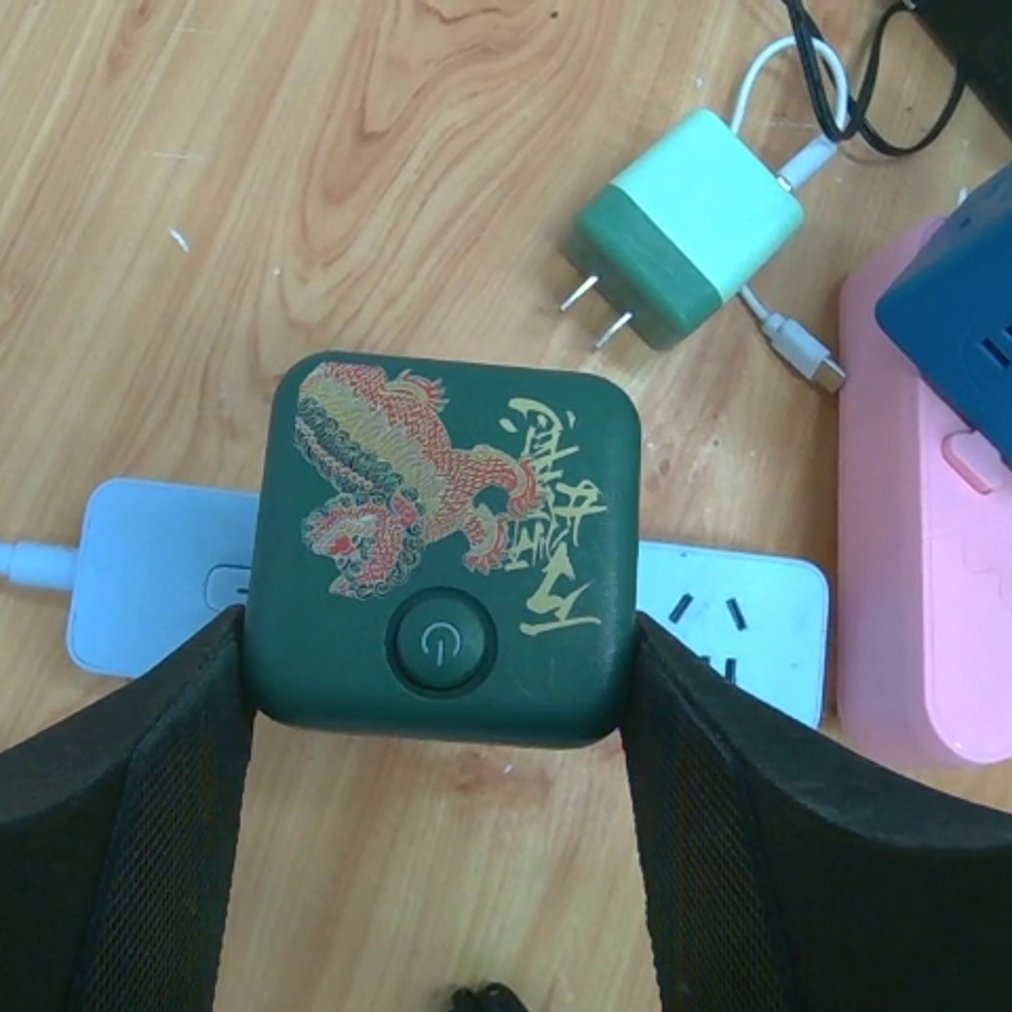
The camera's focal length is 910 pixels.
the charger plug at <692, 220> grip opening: 5 centimetres.
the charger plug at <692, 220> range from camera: 22 centimetres.
